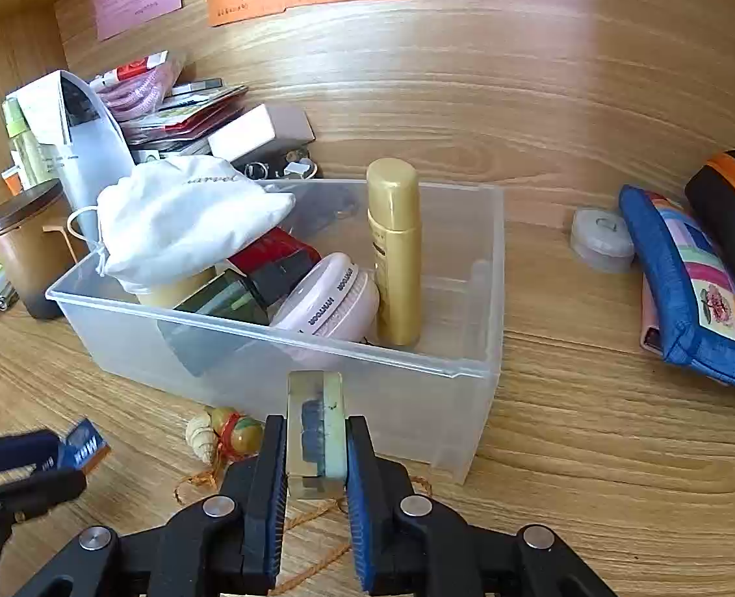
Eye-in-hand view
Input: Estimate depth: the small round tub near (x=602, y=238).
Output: 292mm.
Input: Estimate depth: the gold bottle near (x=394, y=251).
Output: 195mm.
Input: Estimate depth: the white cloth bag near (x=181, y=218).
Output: 193mm.
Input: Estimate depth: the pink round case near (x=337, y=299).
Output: 192mm.
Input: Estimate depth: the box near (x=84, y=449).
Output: 140mm.
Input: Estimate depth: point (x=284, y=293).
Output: 223mm.
